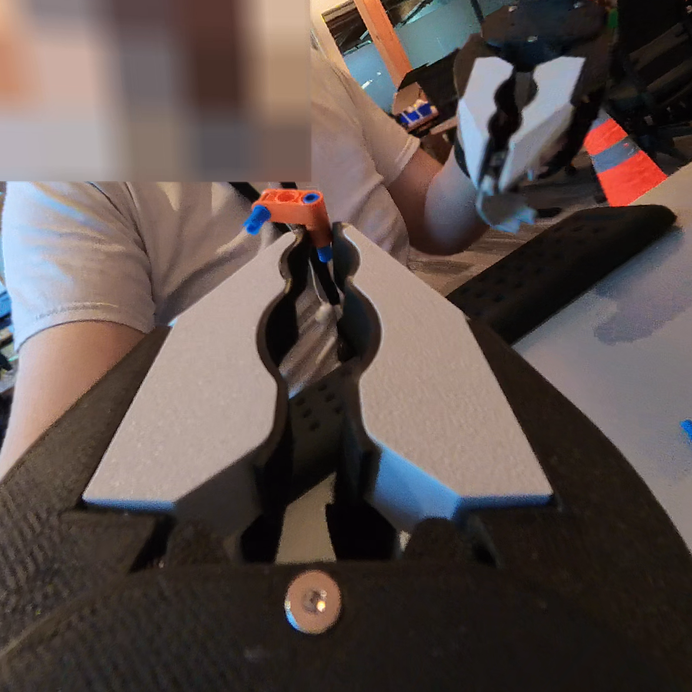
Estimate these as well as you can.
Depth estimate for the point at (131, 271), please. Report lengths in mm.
370 mm.
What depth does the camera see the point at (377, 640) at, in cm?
5.3 cm.
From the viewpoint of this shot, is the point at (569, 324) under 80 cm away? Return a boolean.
True
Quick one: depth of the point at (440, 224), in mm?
511 mm.
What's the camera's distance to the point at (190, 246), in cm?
40.9 cm.
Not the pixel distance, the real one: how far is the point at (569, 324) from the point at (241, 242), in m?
0.281 m.
